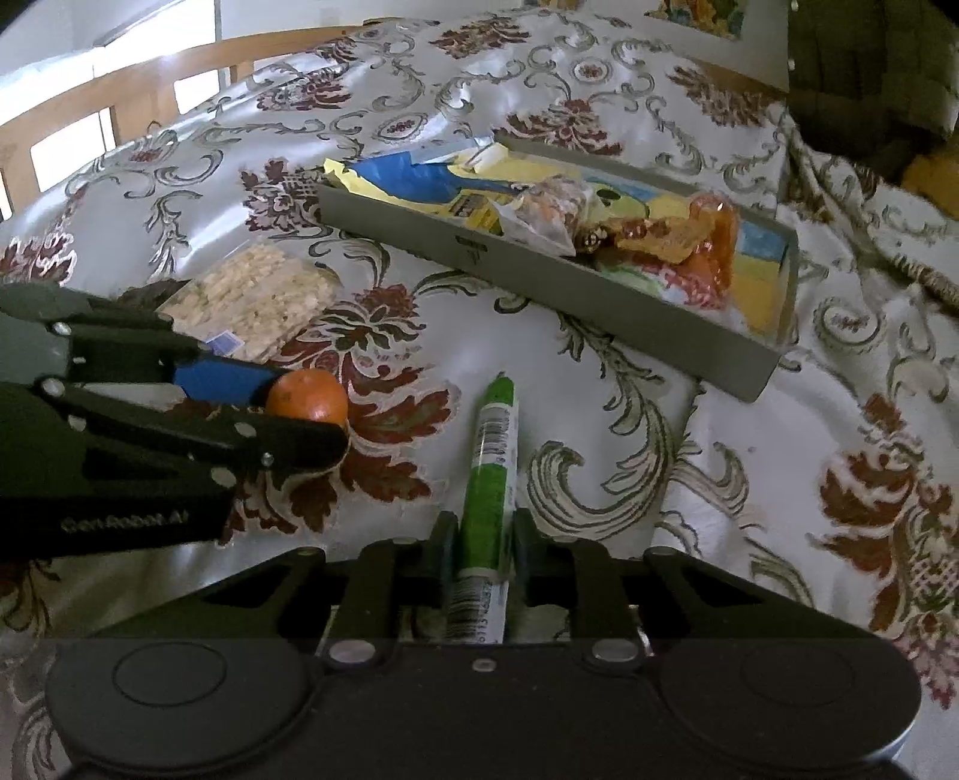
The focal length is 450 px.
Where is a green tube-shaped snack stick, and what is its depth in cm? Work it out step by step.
Position in the image: (490, 480)
Edges: (463, 507), (513, 512)
Apparent size = √((513 - 463)² + (512 - 507)²) = 50 px
Physical size ≈ 1.6 cm
Distance from the camera = focal length × physical size / apparent size = 450 × 1.6 / 50 = 14.4 cm
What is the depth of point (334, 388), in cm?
17.3
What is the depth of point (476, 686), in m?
0.049
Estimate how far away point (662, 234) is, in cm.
25.5
